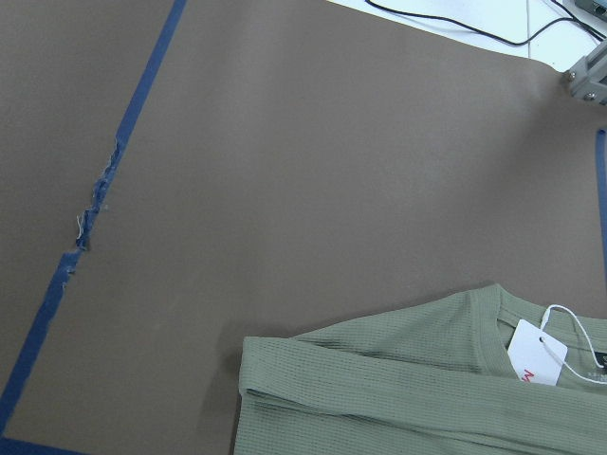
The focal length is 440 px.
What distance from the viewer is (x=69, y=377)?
25.6 centimetres

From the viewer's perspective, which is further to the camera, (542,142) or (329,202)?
(542,142)

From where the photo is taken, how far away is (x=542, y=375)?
1.023ft

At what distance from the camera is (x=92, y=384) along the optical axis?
0.26m

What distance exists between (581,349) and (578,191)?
13.9 cm

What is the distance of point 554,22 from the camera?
635 millimetres

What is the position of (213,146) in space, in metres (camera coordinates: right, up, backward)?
(-0.067, 0.063, -0.330)

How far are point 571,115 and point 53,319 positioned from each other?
0.46 m

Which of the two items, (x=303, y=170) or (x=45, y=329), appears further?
(x=303, y=170)

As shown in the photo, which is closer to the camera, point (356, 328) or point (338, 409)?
point (338, 409)

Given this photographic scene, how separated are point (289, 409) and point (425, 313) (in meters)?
0.12

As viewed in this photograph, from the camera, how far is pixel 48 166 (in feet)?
0.98

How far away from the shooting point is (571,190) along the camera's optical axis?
0.38m

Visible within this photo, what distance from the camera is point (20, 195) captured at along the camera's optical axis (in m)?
0.29

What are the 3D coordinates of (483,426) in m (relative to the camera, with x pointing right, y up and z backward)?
(0.118, -0.129, -0.290)

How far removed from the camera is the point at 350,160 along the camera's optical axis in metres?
0.35

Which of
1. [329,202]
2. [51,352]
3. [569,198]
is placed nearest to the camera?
[51,352]

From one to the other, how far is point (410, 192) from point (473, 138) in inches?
3.40

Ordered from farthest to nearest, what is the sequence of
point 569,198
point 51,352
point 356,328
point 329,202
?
point 569,198, point 329,202, point 356,328, point 51,352

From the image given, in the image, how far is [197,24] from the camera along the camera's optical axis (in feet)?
1.22

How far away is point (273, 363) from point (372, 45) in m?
0.29

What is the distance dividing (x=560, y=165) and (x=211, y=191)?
303 mm

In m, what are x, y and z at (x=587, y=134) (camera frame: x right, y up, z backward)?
(0.265, 0.090, -0.410)
